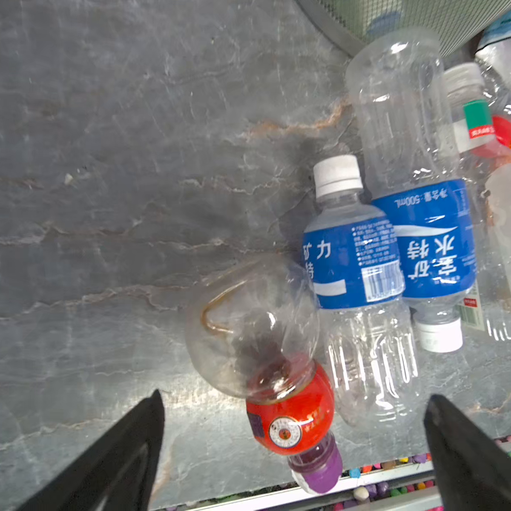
Question: Are the gripper's fingertips right or left of the purple cap at column 322, row 475 from this viewpoint?
Answer: left

Question: Would the gripper's fingertips stop short of the small blue-labelled bottle at column 353, row 265 on a forward move of 0.1m?
Answer: No

Question: Approaching the purple cap at column 322, row 475: gripper down or up in the image?
Answer: down

Question: For horizontal centring in the photo, must the small blue-labelled bottle at column 353, row 265 travel left or right?
Answer: left

